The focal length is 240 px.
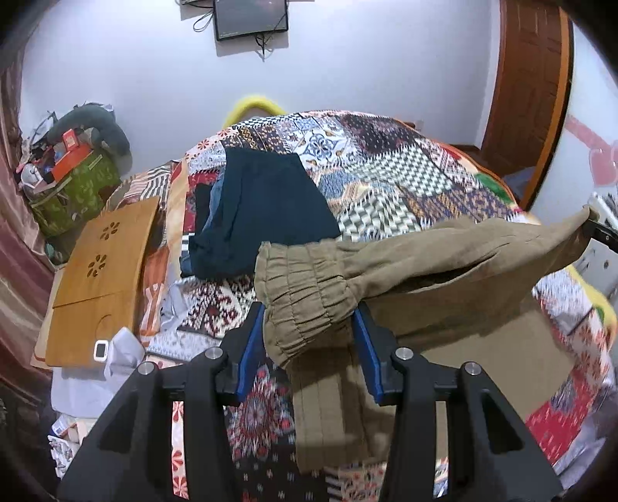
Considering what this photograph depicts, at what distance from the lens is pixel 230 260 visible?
0.352m

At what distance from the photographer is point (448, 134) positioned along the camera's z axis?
1.759m

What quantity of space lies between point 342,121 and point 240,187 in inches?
18.11

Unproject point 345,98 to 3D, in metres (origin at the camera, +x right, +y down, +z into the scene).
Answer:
(0.235, -1.013, 1.355)

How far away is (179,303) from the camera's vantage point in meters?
0.381

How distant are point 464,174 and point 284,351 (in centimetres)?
62.6

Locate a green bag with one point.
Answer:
(73, 189)

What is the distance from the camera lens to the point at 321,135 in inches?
26.27

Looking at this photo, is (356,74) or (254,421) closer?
(254,421)

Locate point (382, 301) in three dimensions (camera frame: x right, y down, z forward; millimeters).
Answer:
(38, 27, 119)

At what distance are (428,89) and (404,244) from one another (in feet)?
6.524

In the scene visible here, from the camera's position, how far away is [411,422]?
0.045 m

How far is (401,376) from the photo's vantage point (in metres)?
0.065

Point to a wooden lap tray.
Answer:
(104, 278)

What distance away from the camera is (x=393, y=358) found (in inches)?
2.76

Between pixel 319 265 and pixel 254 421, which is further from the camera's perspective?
pixel 254 421

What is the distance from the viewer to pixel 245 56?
0.993 meters

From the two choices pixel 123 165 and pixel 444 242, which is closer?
pixel 444 242

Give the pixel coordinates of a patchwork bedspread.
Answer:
[386, 174]

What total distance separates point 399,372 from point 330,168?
0.564 metres

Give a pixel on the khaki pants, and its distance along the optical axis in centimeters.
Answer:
(425,263), 12.1 centimeters
